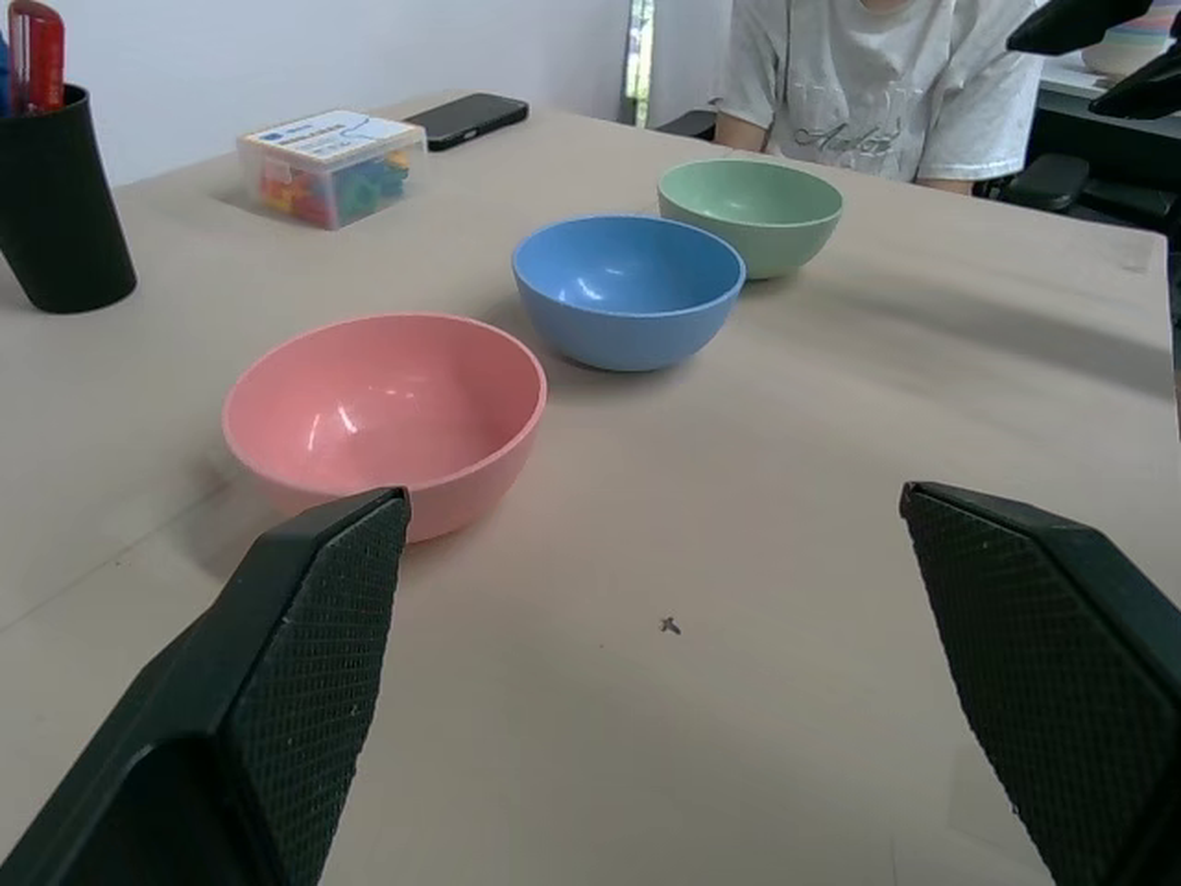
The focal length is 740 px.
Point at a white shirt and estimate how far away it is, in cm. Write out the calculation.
Pixel: (886, 83)
Endpoints: (720, 97), (1036, 97)
Apparent size = 1036 − 720 = 316 px
Actual size ≈ 43.9 cm
Depth = focal length × actual size / apparent size = 740 × 43.9 / 316 = 102.8 cm
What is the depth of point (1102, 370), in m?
0.449
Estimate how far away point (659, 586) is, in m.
0.299
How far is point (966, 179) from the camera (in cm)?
100.3
